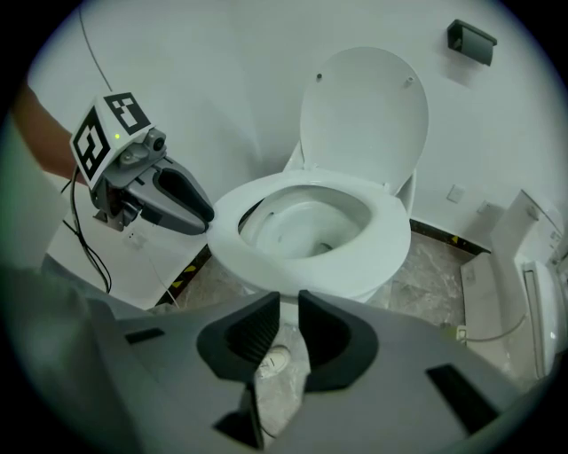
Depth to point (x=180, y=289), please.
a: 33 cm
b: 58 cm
b

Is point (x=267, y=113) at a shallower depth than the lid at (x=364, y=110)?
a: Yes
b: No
b

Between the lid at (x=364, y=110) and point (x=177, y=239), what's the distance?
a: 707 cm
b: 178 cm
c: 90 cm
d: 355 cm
c

